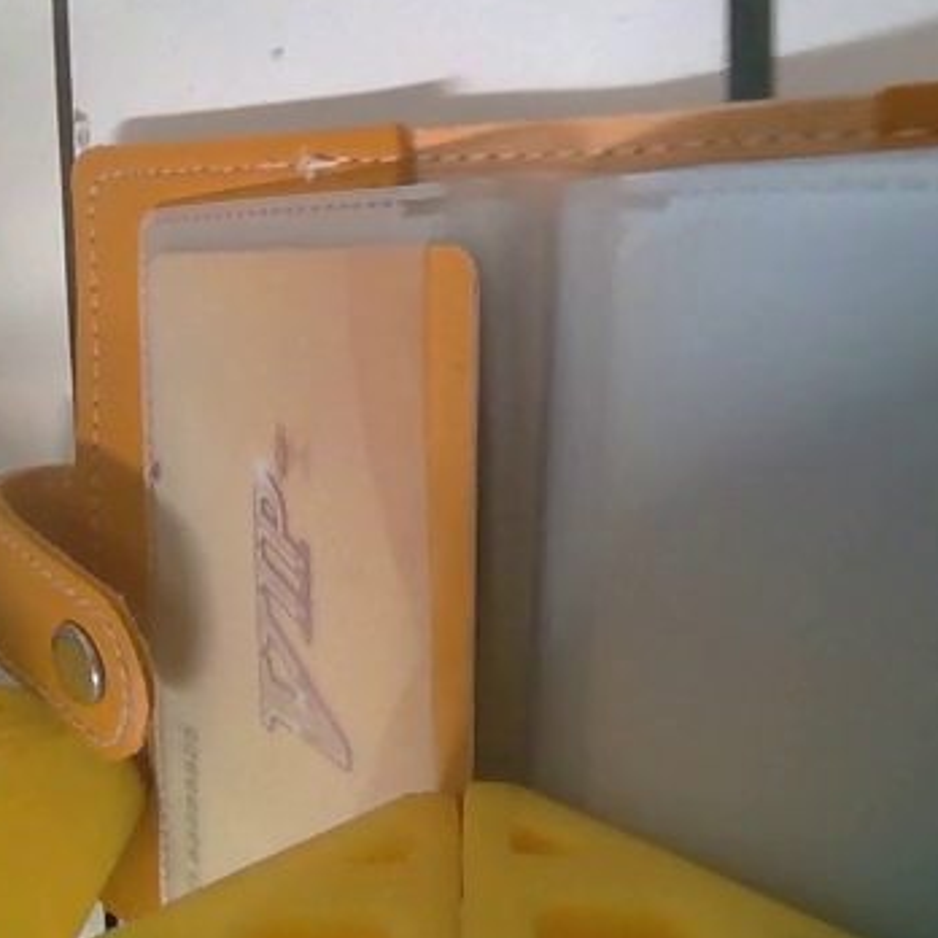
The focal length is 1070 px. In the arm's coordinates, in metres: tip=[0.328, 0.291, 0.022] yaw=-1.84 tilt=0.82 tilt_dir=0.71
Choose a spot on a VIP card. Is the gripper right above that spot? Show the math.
VIP card: at (305, 607)
Going straight down, the gripper lands at: (474, 843)
Error right in the picture ≈ -0.020 m
Error up in the picture ≈ 0.019 m
Picture right, in the arm's axes = (cos(yaw), sin(yaw)) = (cos(-1.84), sin(-1.84)) = (-0.266, -0.964)
Picture up, in the arm's axes = (-sin(yaw), cos(yaw)) = (0.964, -0.266)
Move = error right × picture right + error up × picture up = -0.020 × (-0.266, -0.964) + 0.019 × (0.964, -0.266) = (0.024, 0.014) m
Target = tip + move = (0.328, 0.291) + (0.024, 0.014) = (0.352, 0.305) m
Length of the move = √(0.024² + 0.014²) = 0.028 m
Lined up (within 0.02 m)? 0.028 ≥ 0.02, so no
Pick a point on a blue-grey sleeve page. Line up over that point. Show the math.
Blue-grey sleeve page: at (923, 580)
Going straight down, the gripper lands at: (474, 843)
Error right in the picture ≈ 0.039 m
Error up in the picture ≈ 0.027 m
Picture right, in the arm's axes = (cos(yaw), sin(yaw)) = (cos(-1.84), sin(-1.84)) = (-0.266, -0.964)
Picture up, in the arm's axes = (-sin(yaw), cos(yaw)) = (0.964, -0.266)
Move = error right × picture right + error up × picture up = 0.039 × (-0.266, -0.964) + 0.027 × (0.964, -0.266) = (0.016, -0.045) m
Target = tip + move = (0.328, 0.291) + (0.016, -0.045) = (0.344, 0.246) m
Length of the move = √(0.016² + (-0.045)²) = 0.048 m
Lined up before moving (within 0.02 m)? 0.048 ≥ 0.02, so no
